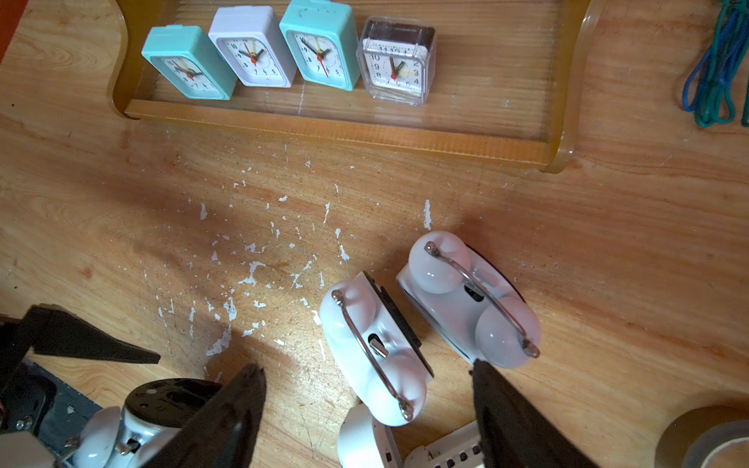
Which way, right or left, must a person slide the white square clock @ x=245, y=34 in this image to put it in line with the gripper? Right
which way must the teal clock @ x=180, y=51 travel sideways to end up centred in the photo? Right
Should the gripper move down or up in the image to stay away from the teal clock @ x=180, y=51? Down
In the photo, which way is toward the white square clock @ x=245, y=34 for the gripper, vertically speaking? Up
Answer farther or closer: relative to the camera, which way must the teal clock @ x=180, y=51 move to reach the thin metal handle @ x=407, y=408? Closer
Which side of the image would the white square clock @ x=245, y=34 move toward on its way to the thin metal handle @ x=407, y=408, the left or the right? Right
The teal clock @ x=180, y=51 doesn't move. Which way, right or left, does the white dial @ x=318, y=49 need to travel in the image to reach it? Left
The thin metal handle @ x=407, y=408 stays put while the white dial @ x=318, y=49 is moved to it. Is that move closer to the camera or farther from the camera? Closer
